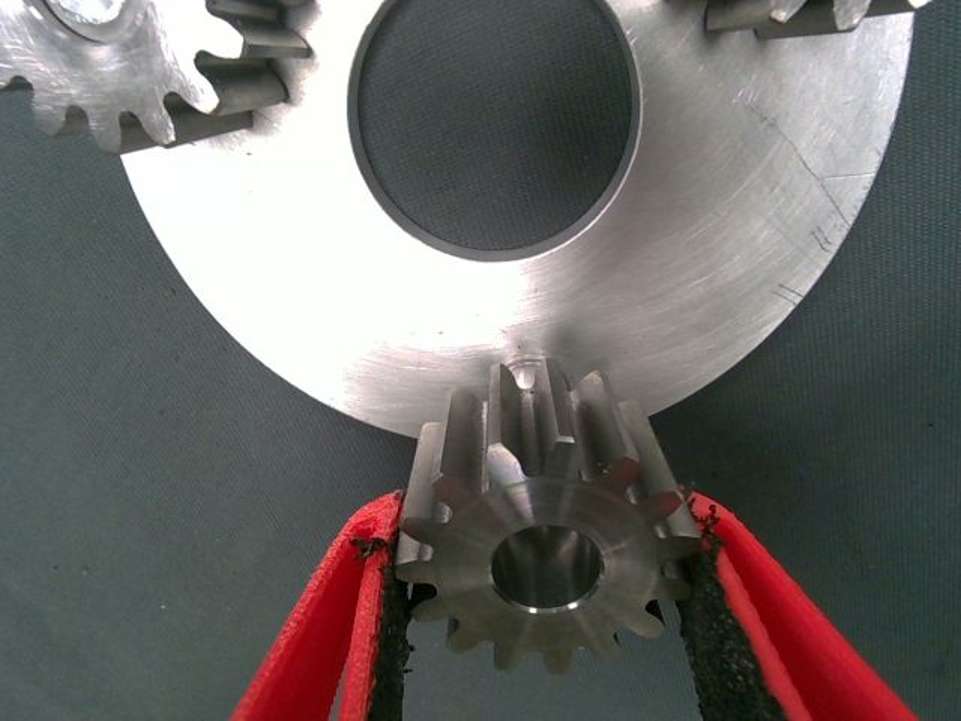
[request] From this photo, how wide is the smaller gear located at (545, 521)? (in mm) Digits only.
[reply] 40
